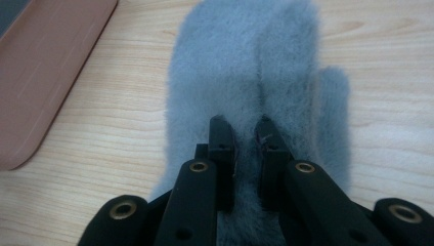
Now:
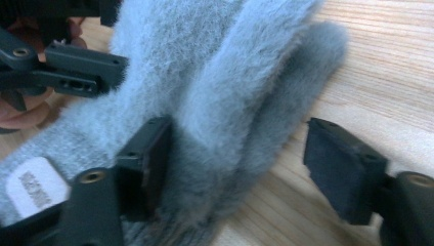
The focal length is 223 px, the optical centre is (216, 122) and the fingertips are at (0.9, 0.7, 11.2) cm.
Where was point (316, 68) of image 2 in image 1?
[335, 101]
